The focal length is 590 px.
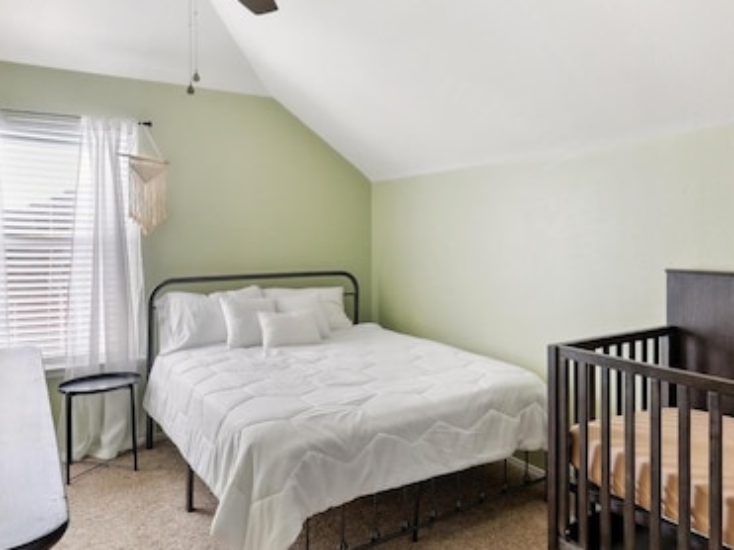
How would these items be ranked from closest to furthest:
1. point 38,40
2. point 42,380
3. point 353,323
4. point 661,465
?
1. point 42,380
2. point 661,465
3. point 38,40
4. point 353,323

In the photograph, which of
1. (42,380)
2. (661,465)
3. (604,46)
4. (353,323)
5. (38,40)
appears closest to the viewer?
(42,380)

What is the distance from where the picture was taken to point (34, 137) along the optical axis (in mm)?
3868

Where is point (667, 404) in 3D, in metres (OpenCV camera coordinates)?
(1.31, 0.56, 2.42)

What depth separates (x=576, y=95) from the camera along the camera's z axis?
2612 millimetres

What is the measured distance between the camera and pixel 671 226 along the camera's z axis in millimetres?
2500

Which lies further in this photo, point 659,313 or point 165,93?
point 165,93

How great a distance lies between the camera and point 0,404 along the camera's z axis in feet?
3.26

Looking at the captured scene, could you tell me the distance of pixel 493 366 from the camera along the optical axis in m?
3.13

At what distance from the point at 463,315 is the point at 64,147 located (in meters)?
2.75

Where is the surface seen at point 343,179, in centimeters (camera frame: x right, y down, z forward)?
(-17, -80, 488)

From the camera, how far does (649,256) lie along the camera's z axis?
2.60 metres

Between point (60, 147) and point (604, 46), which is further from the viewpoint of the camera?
point (60, 147)

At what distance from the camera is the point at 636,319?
2692mm

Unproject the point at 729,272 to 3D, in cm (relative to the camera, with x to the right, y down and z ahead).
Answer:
(151, -1, 227)

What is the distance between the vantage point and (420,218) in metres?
4.34

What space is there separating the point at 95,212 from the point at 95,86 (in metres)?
0.84

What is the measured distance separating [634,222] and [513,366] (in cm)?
99

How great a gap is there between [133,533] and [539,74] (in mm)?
2883

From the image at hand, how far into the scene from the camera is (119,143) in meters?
4.03

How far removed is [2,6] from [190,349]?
7.19ft

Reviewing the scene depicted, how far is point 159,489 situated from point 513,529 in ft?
6.41

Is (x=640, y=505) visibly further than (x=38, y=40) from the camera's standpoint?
No
